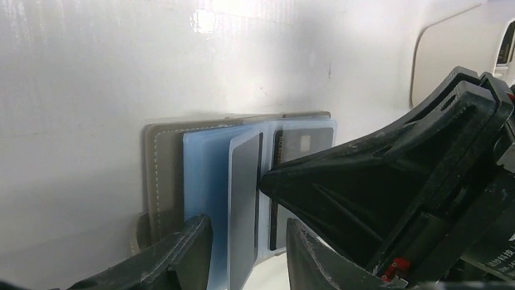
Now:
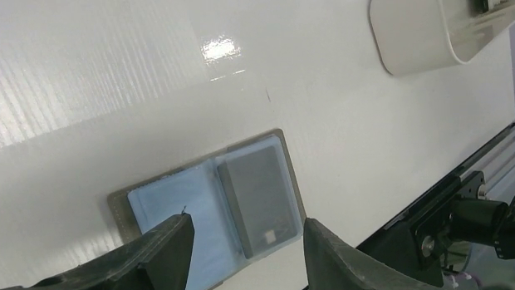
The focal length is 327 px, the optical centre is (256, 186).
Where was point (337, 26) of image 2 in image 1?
[391, 27]
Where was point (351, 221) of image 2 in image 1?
hidden
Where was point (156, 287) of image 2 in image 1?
on the gripper
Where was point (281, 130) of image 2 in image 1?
[329, 114]
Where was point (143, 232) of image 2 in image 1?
[181, 192]
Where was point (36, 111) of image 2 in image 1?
out of view
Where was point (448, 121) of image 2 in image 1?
hidden
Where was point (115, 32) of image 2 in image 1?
out of view
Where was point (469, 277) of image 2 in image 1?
out of view
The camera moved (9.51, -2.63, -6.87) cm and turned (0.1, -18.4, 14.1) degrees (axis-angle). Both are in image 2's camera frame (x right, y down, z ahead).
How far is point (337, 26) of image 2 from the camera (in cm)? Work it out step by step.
In image 1: (391, 27)
Lens distortion: small
Without the rotation = (391, 27) rotated by (-0.1, 18.4, -14.1) degrees = (480, -51)
Parallax in x = 480 - 337 = 143 px
Pixels from centre = 480 - 256 = 224 px
Depth = (focal length · move right - pixels from centre · move ahead) / parallax = (327 · 9.51 - 224 · (-6.87)) / 143 = (3109.77 - (-1538.88)) / 143 = 4648.65 / 143 = 32.5 cm
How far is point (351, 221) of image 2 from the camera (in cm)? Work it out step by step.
In image 1: hidden, so can't triangulate
Depth by eye ≈ 35.9 cm
